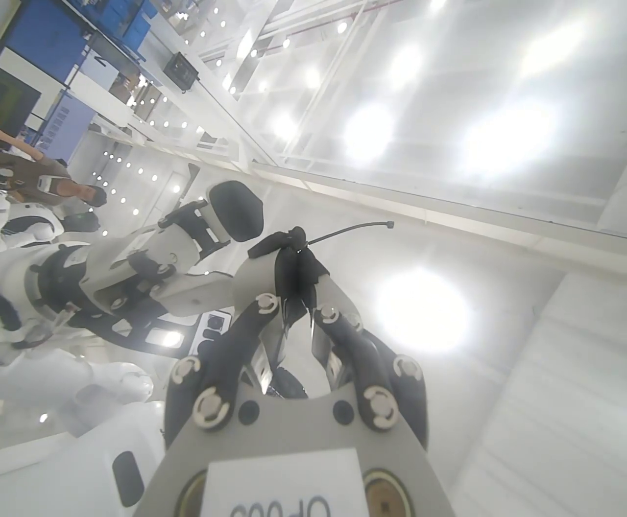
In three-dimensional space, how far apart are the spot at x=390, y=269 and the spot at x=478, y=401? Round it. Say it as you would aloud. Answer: Two hundred twenty-three centimetres.
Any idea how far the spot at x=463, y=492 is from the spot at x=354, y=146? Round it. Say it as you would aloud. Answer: Five hundred seventy-nine centimetres.
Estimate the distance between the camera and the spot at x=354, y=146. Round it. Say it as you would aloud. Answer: Four hundred thirty-one centimetres.
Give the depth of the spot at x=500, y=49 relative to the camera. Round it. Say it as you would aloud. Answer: Three hundred seventeen centimetres.
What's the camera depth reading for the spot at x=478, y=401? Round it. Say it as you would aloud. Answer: Three hundred sixteen centimetres.
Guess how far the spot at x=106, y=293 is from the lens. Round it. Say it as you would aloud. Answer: Fourteen centimetres.
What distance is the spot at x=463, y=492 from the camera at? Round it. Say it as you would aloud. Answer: Three hundred nine centimetres.
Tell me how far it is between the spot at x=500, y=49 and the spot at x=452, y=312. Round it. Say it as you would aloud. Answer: Three hundred ninety-three centimetres.
